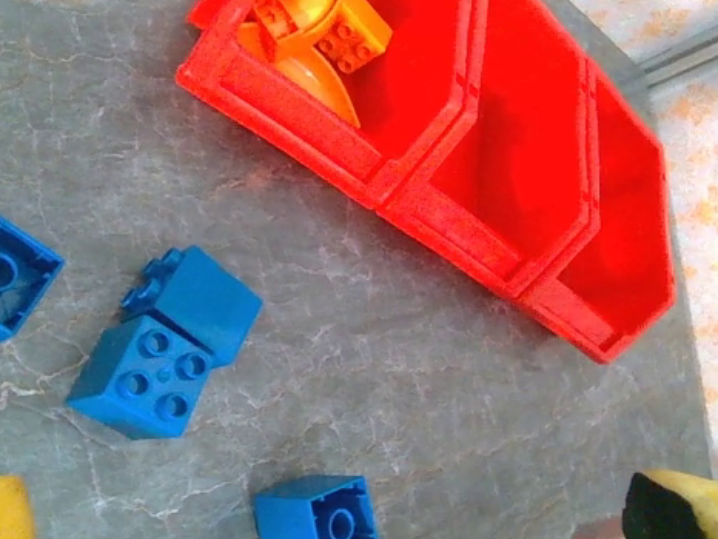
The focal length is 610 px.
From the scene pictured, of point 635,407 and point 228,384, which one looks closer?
point 228,384

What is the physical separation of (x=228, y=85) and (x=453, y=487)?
25.0 cm

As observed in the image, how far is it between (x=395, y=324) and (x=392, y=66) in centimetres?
14.6

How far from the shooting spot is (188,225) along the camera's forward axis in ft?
0.880

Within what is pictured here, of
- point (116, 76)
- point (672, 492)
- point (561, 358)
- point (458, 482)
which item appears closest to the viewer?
point (672, 492)

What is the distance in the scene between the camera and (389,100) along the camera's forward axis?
0.334 m

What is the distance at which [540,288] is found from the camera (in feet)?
1.251

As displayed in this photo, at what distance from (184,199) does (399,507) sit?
0.629 ft

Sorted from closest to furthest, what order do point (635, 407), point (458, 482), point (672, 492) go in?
point (672, 492)
point (458, 482)
point (635, 407)

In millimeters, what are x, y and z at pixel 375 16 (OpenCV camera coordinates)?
(9, -144, 346)

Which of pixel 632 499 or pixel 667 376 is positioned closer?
pixel 632 499

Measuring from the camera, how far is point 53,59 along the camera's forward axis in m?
0.242

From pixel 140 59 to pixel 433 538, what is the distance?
286 mm

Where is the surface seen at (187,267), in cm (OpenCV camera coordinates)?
(-6.6, -0.1, 22.7)

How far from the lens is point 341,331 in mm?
318

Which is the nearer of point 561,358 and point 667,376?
point 561,358

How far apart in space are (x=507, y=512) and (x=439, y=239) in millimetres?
178

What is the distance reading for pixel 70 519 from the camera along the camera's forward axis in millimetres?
205

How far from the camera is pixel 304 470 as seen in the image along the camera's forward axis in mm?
281

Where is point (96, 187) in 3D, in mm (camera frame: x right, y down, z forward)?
(-108, -34, 241)

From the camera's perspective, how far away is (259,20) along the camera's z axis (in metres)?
0.293

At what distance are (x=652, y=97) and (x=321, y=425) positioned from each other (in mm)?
722

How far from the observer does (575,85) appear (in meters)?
0.415
